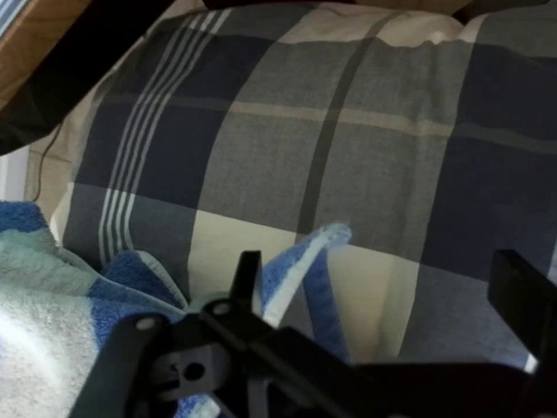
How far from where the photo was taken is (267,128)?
28.8 cm

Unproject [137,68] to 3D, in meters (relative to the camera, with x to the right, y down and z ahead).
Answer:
(-0.126, -0.125, 0.388)

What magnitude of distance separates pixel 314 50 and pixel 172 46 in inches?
5.53

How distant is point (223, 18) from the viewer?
370 millimetres

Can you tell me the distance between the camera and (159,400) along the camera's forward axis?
4.12 inches

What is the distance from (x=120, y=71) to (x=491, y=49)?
0.313 meters

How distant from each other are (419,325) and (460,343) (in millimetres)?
23

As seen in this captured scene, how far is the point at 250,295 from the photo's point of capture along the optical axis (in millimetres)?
127

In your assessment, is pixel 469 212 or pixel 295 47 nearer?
pixel 469 212

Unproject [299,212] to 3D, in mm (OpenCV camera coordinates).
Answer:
(13, 2, 265)

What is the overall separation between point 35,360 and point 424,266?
20.7cm

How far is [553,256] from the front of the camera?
20.0 centimetres

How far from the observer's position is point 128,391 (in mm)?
86

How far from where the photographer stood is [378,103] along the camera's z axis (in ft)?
0.854

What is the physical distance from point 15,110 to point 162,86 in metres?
0.148

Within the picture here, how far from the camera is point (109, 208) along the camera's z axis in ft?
1.137

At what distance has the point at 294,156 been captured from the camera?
0.899 feet

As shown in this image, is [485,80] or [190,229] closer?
[485,80]

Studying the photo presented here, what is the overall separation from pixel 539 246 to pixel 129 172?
0.286 m

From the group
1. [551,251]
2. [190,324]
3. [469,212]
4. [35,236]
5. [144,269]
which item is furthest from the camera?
[144,269]

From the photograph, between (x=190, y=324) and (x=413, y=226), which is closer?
(x=190, y=324)

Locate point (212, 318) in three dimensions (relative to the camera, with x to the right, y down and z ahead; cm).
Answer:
(-1.7, 2.8, 11.1)

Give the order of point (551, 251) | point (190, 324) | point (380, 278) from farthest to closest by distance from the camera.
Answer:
point (380, 278)
point (551, 251)
point (190, 324)
